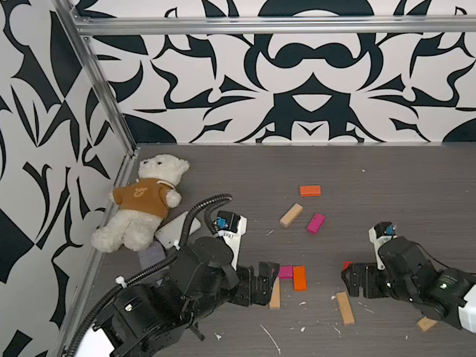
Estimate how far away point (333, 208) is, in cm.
109.7
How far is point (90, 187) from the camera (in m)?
1.034
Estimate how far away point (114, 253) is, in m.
0.947
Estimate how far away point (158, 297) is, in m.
0.509
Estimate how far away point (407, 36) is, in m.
0.999
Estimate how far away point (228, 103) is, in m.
1.157
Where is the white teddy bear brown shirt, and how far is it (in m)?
(141, 203), 0.997 m
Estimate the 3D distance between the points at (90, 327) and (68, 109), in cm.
69.2
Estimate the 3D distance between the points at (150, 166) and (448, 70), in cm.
87.3
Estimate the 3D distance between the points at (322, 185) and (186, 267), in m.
0.676
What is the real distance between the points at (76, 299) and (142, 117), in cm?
55.4
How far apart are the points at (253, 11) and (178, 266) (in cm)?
70.2
